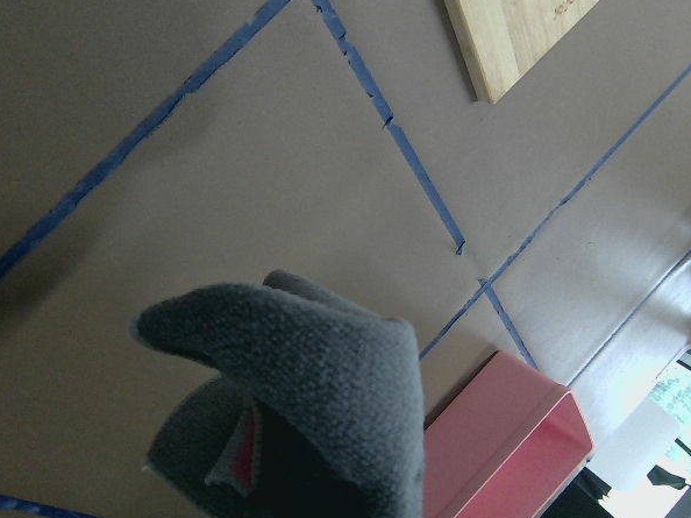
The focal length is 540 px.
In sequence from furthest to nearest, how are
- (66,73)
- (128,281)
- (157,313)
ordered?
1. (128,281)
2. (66,73)
3. (157,313)

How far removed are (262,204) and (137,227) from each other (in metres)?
0.087

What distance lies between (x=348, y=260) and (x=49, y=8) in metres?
0.278

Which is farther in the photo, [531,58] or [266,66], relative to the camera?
[531,58]

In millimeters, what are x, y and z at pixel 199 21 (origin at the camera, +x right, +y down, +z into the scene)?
(-83, -135, 307)

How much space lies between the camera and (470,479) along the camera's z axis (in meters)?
0.620

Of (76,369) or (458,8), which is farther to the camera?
(458,8)

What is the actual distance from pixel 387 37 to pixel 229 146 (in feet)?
0.450

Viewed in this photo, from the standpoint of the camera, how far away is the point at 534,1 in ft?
1.394

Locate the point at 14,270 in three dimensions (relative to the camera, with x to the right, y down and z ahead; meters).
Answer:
(-0.192, 0.007, 0.313)

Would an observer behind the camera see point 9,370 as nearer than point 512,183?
Yes

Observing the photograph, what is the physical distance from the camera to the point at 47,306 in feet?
1.097

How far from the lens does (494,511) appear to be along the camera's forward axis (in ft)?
2.632

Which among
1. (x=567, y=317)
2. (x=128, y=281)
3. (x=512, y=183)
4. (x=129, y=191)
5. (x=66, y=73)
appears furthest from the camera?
(x=567, y=317)

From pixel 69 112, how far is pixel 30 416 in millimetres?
207

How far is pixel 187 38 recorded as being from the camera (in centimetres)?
30.8

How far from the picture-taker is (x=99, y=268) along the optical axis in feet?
1.121

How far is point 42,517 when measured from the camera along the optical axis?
1.327 feet

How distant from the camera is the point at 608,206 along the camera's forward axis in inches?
26.98

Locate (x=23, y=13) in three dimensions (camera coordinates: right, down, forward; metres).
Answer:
(-0.155, -0.119, 0.261)

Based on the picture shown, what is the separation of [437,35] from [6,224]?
0.316 m

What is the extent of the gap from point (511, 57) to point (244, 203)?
0.248 m

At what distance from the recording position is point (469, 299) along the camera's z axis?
1.976 feet
